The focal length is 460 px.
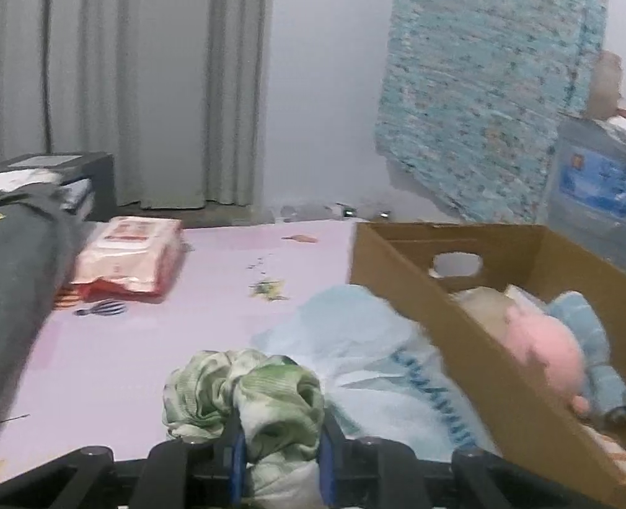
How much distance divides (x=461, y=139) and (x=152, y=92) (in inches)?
58.98

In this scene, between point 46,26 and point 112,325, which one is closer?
point 112,325

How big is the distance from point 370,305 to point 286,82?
77.13 inches

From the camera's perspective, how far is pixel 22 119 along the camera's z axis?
199.1 cm

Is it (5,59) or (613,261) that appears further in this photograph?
(5,59)

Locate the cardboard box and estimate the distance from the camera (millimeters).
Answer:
[406,286], 399 millimeters

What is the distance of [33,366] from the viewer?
378mm

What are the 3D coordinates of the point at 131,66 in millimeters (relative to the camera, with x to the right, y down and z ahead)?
(-889, -976, 2093)

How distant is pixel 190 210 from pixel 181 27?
0.962 m

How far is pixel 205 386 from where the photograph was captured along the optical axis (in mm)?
134

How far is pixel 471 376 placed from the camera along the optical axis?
1.028 feet

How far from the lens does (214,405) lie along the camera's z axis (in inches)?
5.22

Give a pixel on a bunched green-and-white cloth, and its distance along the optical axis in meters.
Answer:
(257, 410), 0.119 meters

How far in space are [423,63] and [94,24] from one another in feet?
5.233

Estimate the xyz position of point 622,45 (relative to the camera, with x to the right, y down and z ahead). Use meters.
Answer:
(0.763, -0.540, 0.875)

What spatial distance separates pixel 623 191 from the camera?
0.748 metres

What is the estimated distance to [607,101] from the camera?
2.556ft

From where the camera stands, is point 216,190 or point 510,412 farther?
point 216,190

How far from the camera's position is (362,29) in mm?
1997
